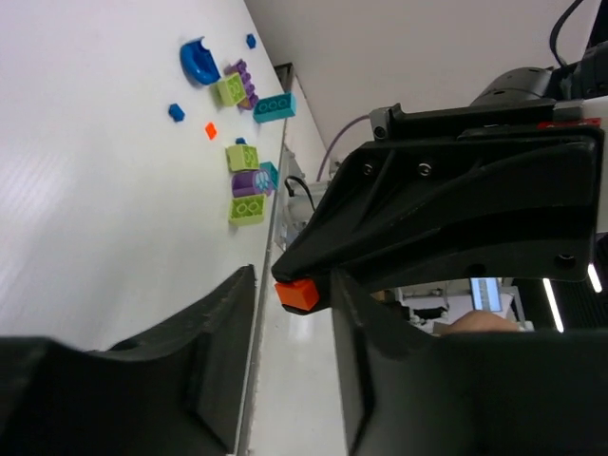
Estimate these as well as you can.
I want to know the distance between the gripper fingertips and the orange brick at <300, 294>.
0.4 inches
